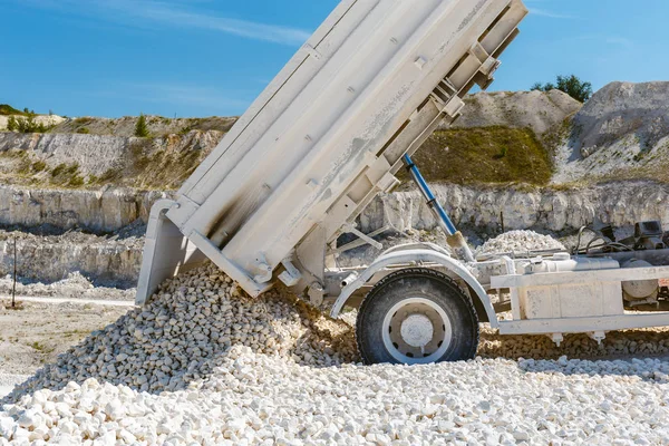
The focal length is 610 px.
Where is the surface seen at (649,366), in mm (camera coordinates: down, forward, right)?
(1333, 5695, 2931)

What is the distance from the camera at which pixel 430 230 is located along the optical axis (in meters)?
26.9

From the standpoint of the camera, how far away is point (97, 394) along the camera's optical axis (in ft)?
13.2

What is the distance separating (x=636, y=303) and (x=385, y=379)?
9.58 feet

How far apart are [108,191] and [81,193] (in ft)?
4.52

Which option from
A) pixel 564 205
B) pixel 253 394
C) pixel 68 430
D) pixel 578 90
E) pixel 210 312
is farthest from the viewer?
pixel 578 90

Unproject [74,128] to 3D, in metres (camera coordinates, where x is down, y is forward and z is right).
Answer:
(-7.82, 50.78, -21.60)

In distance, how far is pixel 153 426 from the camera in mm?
3682

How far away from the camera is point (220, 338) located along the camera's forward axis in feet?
18.8

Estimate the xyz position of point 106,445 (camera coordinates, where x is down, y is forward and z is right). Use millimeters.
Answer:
(1217, 3350, -1248)

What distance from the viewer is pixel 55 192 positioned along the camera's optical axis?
32.0 m

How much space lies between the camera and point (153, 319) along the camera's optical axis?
5.98 meters

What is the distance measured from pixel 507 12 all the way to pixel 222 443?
4813 millimetres

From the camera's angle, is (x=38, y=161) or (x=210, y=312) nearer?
(x=210, y=312)

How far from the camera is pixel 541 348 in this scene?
6.70 metres

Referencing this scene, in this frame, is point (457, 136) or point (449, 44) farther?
point (457, 136)

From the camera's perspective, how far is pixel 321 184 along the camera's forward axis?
570 centimetres

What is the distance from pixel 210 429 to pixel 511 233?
10.3 m

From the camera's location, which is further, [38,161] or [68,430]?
[38,161]

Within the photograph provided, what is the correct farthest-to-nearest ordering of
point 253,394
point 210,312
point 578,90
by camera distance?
point 578,90, point 210,312, point 253,394

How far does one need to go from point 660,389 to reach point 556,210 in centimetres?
2292

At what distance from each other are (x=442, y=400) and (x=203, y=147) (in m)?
35.3

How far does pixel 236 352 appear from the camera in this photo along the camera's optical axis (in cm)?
556
